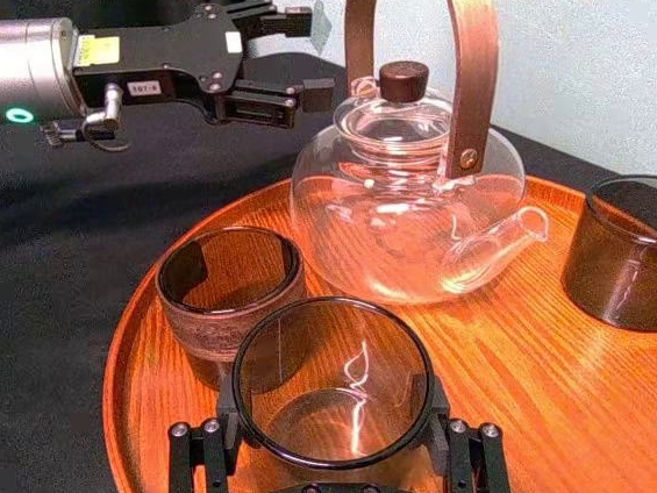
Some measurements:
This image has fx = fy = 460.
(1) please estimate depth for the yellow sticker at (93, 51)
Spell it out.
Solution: twenty-six centimetres
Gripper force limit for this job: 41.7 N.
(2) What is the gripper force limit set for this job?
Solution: The gripper force limit is 41.7 N.
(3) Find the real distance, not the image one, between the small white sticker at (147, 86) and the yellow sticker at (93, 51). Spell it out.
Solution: four centimetres
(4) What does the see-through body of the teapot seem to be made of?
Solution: Clear glass
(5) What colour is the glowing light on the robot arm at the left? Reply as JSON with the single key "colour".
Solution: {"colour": "green"}
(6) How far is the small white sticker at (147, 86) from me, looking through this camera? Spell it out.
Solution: twenty-seven centimetres
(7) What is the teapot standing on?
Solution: A round tray
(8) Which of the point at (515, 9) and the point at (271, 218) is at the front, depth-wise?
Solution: the point at (271, 218)
